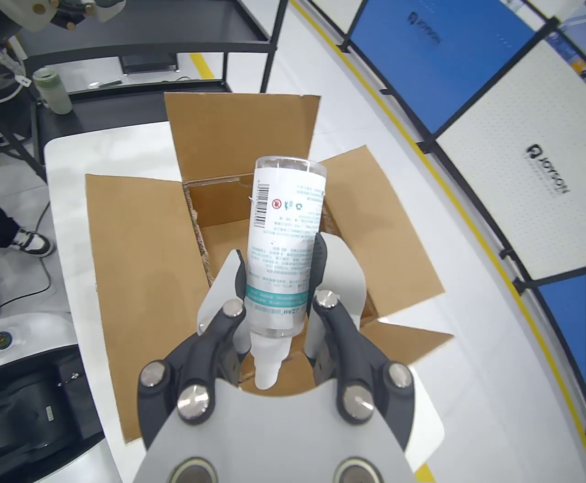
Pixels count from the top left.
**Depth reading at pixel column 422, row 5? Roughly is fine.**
1.7 m

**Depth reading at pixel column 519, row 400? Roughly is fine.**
1.3 m

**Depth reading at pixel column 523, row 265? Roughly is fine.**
1.7 m

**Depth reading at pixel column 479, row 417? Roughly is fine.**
1.2 m

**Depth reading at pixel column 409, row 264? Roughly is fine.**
0.4 m

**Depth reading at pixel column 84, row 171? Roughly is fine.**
0.5 m

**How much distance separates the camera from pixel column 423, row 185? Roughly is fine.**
1.9 m

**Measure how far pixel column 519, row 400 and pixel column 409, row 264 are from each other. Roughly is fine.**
2.0 m

